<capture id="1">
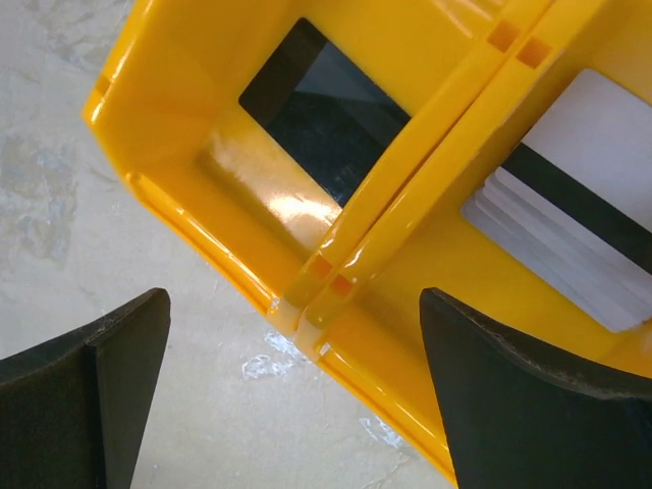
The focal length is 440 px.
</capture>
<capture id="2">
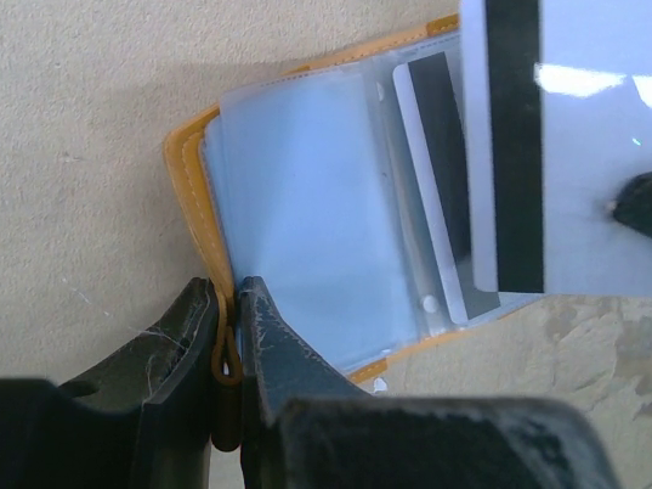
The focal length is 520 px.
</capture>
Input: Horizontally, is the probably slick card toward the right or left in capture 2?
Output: Right
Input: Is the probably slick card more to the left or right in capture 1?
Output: Right
